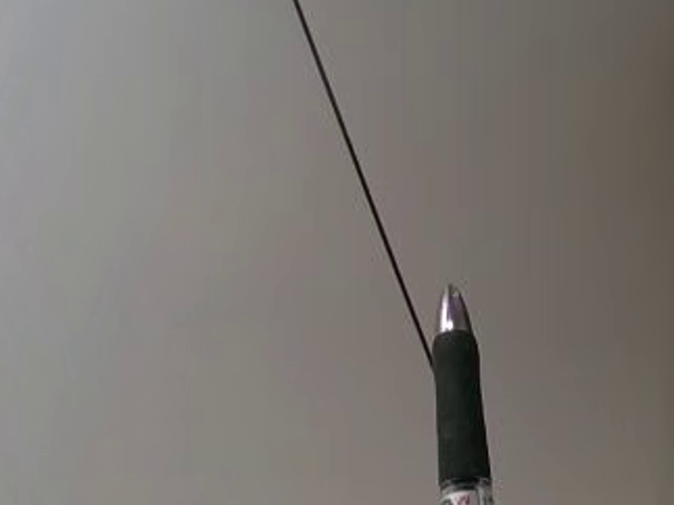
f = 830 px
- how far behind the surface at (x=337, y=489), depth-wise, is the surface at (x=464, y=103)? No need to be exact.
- approx. 5 inches
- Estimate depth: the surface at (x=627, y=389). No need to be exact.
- approx. 26 inches
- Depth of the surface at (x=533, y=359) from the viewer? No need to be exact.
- approx. 24 inches
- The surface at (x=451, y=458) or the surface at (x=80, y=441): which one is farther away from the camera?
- the surface at (x=80, y=441)
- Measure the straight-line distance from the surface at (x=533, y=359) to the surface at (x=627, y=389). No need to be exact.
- approx. 4 inches
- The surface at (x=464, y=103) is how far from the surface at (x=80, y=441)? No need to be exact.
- approx. 14 inches
